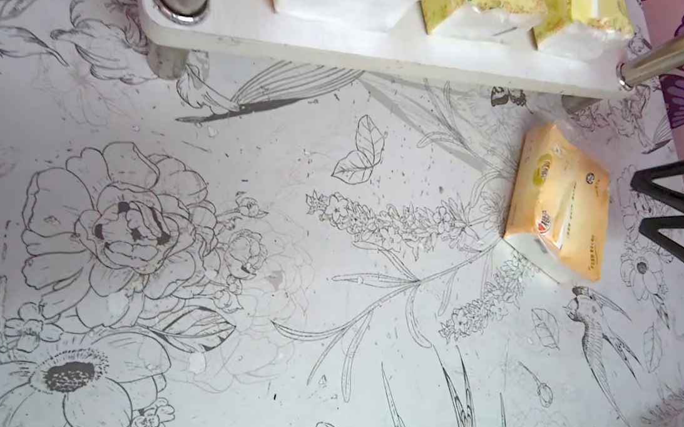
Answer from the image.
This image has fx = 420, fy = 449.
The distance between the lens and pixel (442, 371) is 33.8cm.
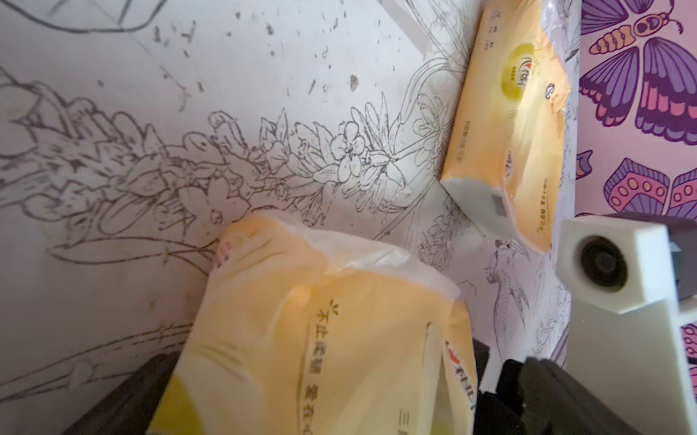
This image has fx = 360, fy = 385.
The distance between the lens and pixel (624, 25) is 46.2cm.
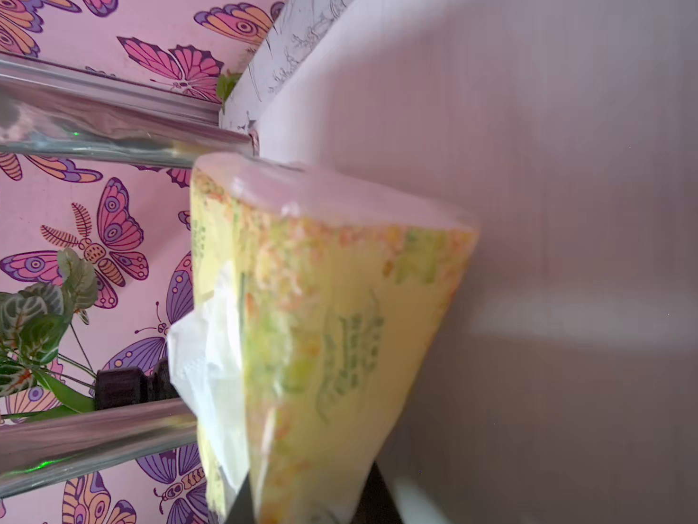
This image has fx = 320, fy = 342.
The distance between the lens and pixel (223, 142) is 20.0cm.
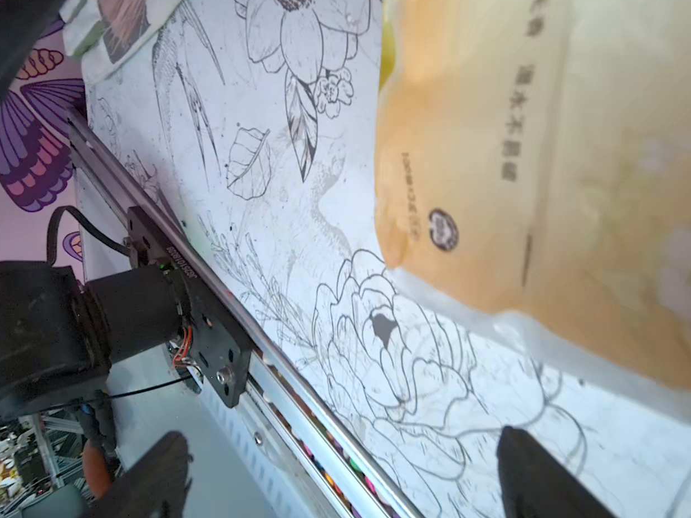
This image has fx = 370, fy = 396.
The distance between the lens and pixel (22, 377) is 20.8cm.
